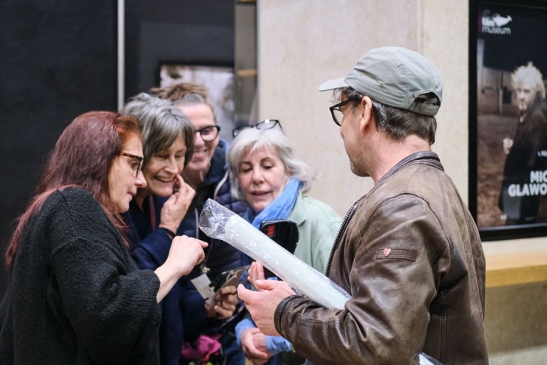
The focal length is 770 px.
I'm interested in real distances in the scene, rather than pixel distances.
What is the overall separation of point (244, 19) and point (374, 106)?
246 cm

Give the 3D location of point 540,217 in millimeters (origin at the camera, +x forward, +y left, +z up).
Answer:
(3759, -1312, -173)

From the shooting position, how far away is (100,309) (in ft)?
6.74

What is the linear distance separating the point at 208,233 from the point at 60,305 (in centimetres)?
46

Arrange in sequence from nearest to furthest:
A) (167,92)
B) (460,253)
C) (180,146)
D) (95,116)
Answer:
(460,253)
(95,116)
(180,146)
(167,92)

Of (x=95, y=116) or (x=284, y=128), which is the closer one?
(x=95, y=116)

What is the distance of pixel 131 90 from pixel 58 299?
2884mm

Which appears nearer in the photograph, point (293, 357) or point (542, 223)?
point (293, 357)

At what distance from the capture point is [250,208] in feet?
11.0

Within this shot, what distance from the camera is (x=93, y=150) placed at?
7.67 feet

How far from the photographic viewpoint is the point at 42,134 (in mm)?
4608

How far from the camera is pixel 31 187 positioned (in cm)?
462

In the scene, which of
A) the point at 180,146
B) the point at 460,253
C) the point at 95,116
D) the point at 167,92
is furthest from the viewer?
the point at 167,92

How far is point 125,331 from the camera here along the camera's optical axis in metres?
2.12

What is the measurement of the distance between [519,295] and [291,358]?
1307 millimetres

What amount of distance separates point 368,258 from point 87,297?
0.79m

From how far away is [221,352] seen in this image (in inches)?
128

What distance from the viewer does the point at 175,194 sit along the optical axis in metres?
2.99

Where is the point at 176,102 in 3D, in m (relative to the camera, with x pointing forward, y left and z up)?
(3.49, 0.44, 0.36)

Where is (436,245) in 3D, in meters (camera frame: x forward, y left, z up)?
(1.75, -0.37, -0.14)

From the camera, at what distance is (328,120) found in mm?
3936

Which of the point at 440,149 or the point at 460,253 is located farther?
the point at 440,149

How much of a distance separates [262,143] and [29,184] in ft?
6.49
